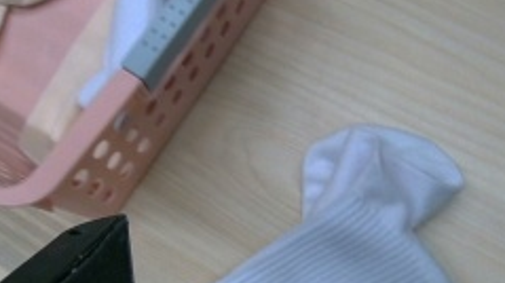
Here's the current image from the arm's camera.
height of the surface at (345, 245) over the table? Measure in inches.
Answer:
Its height is 0.9 in.
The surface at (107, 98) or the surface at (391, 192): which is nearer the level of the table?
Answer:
The surface at (391, 192) is lower.
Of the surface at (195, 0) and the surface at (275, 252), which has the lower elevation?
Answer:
It's the surface at (275, 252).
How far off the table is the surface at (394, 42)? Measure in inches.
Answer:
Its height is 0.0 in.
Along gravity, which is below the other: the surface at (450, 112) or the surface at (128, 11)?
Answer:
The surface at (450, 112) is lower.
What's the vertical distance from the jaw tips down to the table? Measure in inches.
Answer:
The drop is 4.8 in.
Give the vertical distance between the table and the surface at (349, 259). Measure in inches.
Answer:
It's 0.7 in up.
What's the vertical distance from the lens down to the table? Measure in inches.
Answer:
The camera is at 9.2 in.
